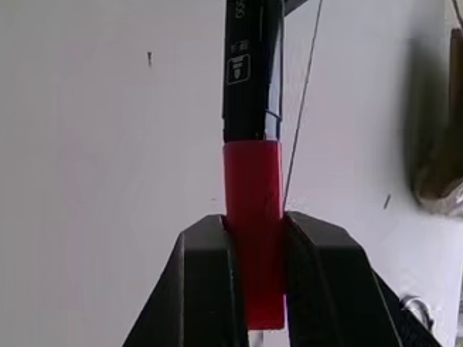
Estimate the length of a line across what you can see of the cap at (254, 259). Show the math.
Actual size: about 3.2 cm
Opposite edges: (252, 140), (256, 329)
Size in the image = sqrt((256 - 252)^2 + (329 - 140)^2) = 189 px
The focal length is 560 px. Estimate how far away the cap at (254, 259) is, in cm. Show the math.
Distance from the camera = focal length * actual size / size in the image = 560 * 3.2 / 189 = 9.5 cm
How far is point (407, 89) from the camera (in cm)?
40.7
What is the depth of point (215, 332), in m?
0.066
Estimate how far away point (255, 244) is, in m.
0.097
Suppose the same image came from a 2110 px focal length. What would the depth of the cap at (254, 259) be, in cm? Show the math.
Distance from the camera = focal length * actual size / size in the image = 2110 * 3.2 / 189 = 35.7 cm
